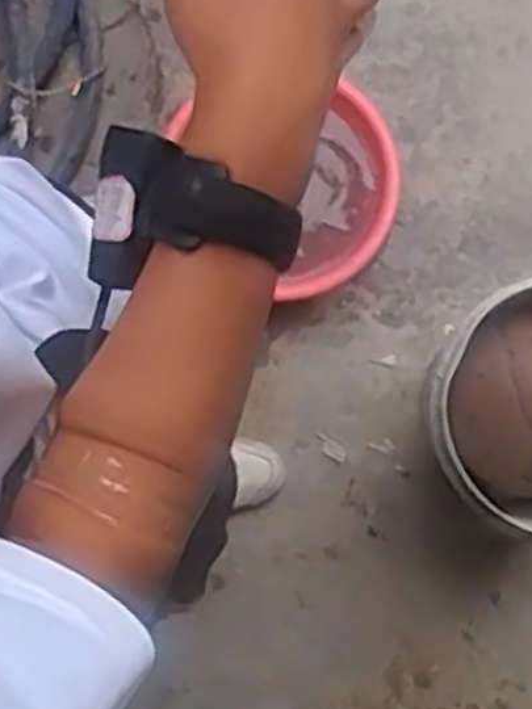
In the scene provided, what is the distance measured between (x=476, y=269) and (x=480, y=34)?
36.8 centimetres

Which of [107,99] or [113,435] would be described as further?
[107,99]

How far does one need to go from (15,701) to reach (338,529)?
1197mm

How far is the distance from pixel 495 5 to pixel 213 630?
3.444ft

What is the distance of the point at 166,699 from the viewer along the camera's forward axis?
142.4 cm

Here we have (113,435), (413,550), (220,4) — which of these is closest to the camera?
(113,435)

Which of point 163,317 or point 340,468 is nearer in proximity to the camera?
point 163,317

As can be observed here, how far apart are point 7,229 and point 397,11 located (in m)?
1.145

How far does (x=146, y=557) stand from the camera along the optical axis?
1.198ft

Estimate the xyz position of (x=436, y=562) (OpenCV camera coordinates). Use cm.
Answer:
(25.0, 30.4, 140.8)

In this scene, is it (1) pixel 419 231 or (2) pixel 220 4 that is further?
(1) pixel 419 231

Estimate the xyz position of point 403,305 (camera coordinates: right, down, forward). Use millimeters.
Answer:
(208, -75, 1433)

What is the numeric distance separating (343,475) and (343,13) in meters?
1.044

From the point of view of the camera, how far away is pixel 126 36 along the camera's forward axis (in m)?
1.485

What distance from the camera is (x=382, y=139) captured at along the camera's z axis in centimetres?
136.1

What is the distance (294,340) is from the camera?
1.442m

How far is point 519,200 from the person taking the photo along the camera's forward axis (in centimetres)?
144.2

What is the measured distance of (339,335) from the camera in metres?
1.436

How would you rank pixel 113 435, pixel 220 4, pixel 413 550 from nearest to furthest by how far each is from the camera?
pixel 113 435, pixel 220 4, pixel 413 550

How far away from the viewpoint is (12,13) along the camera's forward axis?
1.441 metres

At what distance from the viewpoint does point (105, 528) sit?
0.358m

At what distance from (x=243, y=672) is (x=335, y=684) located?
0.444 feet

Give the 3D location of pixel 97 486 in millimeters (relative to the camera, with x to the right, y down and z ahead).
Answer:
(-62, 49, 360)
